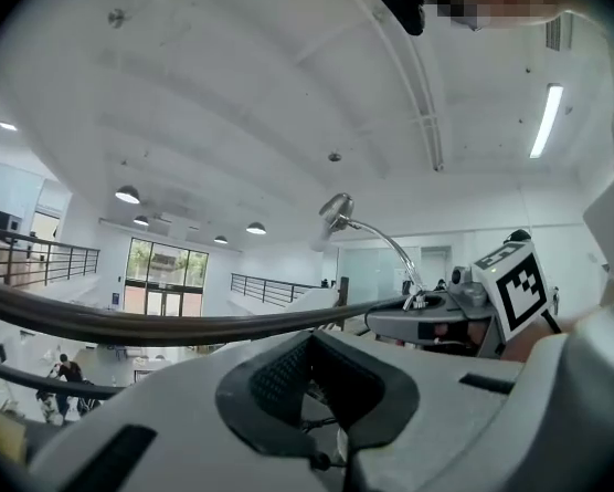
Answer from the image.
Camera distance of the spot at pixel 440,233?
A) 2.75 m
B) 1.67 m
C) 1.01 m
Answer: A) 2.75 m
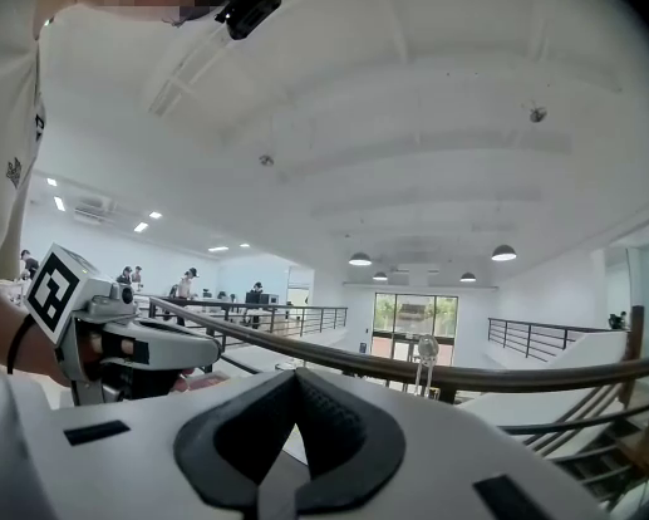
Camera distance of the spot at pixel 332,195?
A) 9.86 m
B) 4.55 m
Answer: B) 4.55 m
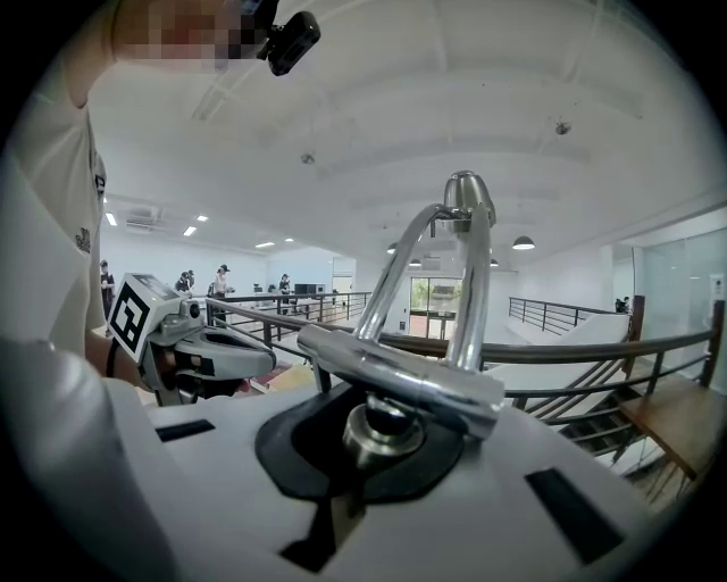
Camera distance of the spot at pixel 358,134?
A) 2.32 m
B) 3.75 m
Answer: A) 2.32 m
